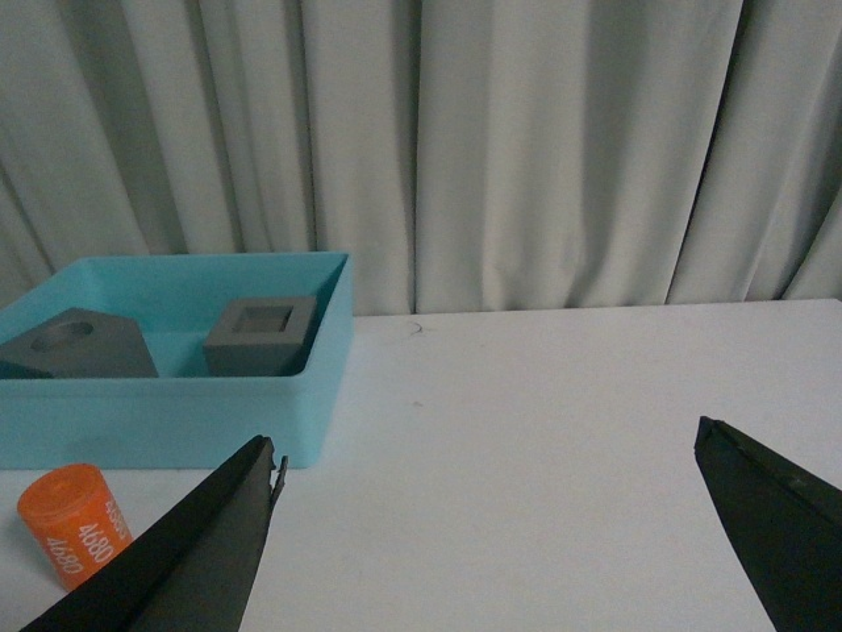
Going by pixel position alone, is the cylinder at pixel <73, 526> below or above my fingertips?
below
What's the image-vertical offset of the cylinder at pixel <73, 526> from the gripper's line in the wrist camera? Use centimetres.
20.1 cm down
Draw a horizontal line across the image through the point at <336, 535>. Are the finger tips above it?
yes
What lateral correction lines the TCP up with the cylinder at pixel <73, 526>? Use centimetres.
22.5 cm left
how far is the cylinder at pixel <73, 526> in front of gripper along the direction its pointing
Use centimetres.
13.9 cm
